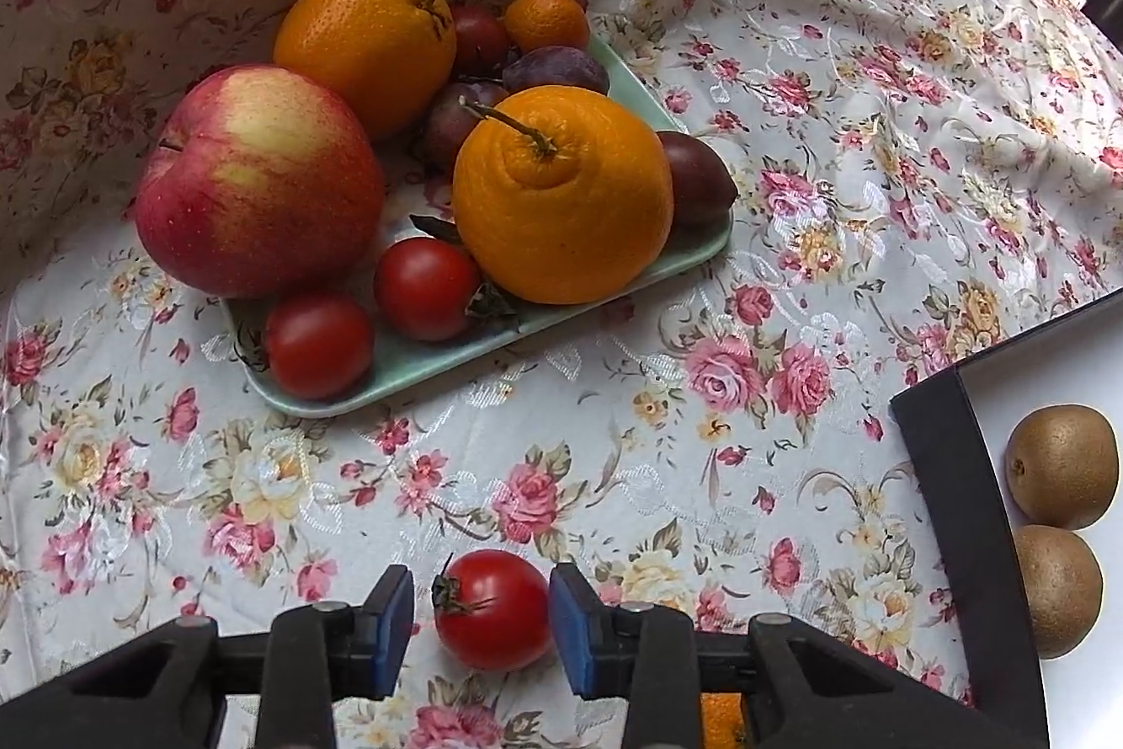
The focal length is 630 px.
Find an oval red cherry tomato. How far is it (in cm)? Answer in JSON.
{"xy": [491, 602], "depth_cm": 14.2}
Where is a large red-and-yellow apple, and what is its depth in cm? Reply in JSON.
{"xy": [262, 191], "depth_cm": 14.5}
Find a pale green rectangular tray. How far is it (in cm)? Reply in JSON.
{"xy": [402, 363], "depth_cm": 19.6}
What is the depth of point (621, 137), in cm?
15.1
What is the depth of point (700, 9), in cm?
25.8
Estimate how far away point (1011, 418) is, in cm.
19.5
